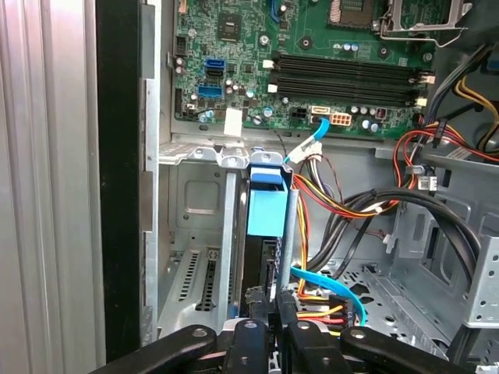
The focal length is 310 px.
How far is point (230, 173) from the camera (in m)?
0.174
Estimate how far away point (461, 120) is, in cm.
32.5
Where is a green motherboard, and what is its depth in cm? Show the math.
Position in the image: (326, 54)
Edges: (175, 62), (429, 70)
Apparent span = sqrt((429 - 175)**2 + (70 - 62)**2) = 254 px
Real span ~ 24.4 cm
Depth = focal length * real span / apparent span = 310 * 24.4 / 254 = 29.8 cm
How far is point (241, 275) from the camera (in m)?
0.191
